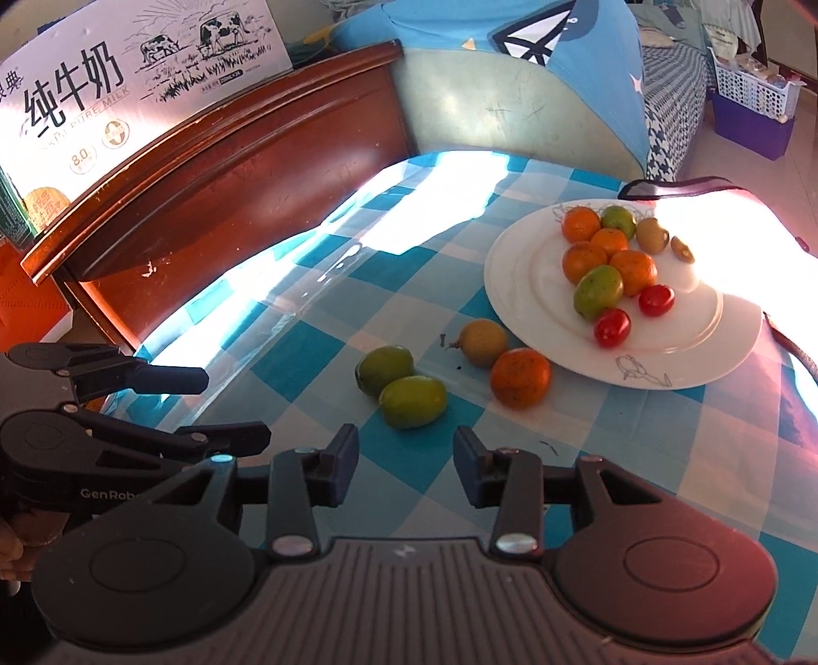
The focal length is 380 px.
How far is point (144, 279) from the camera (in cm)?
29.8
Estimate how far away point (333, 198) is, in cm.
43.3
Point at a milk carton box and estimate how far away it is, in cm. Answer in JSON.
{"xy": [127, 88], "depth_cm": 23.6}
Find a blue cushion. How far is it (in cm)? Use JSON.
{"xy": [596, 76], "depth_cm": 27.0}
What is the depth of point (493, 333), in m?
0.208
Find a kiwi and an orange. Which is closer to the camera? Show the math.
Kiwi: at (483, 342), depth: about 20.8 cm
Orange: at (519, 378), depth: about 18.2 cm
Compare the depths: 18.2 < 20.8
Closer to the camera: orange
